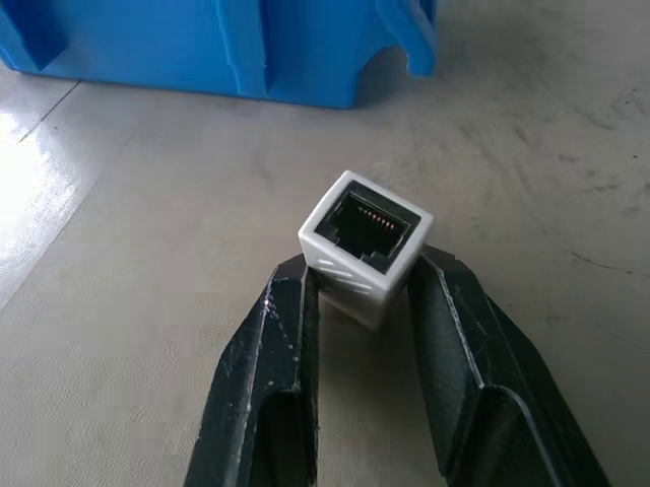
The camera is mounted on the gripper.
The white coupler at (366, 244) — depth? 85 mm
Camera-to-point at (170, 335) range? 100 mm
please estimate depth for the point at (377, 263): 82 mm
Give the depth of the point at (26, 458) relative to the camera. 83 mm
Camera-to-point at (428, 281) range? 89 mm
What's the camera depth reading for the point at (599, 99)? 150 mm
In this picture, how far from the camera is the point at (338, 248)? 84 mm
